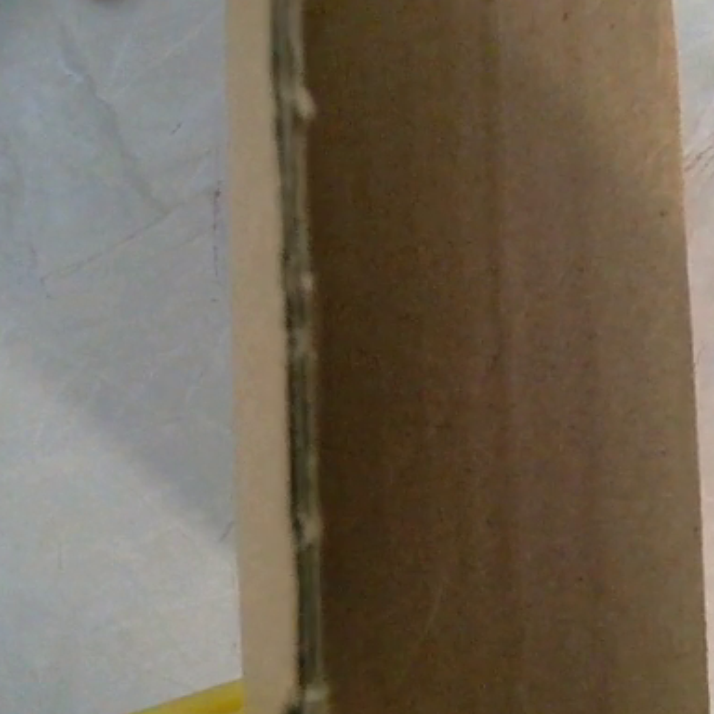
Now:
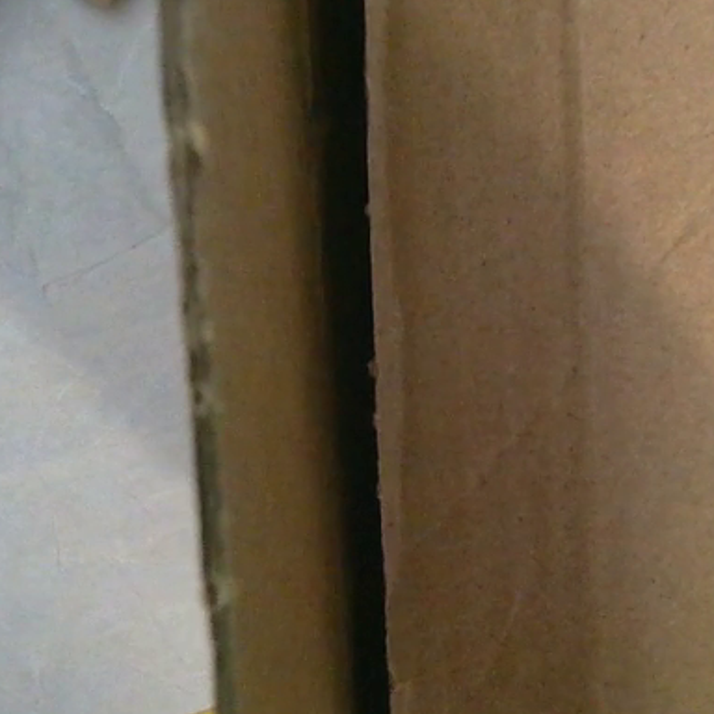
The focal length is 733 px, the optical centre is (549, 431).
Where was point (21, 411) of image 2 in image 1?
[21, 406]
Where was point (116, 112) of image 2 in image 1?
[112, 100]
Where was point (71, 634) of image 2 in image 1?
[73, 631]
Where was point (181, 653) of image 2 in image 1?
[184, 650]
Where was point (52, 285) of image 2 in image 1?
[51, 277]
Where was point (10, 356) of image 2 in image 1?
[9, 349]
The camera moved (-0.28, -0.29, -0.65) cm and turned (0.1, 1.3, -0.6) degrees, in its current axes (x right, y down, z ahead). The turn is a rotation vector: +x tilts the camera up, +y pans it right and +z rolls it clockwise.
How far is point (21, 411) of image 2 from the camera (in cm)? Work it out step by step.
Match in image 1: (21, 406)
Lens distortion: too large to triangulate
Estimated depth: about 21.6 cm
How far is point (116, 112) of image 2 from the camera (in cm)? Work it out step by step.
Match in image 1: (112, 100)
Lens distortion: small
Without the rotation = (112, 100) rotated by (-0.1, -1.3, 0.6) degrees = (93, 92)
Shift in x = 93 - 116 = -23 px
Pixels from centre = 93 - 549 = -456 px
Depth = (focal length * move right - pixels from centre * move ahead) / shift = (733 * (-0.28) - (-456) * (-0.65)) / (-23) = (-205.24 - 296.4) / (-23) = -501.64 / (-23) = 21.8 cm
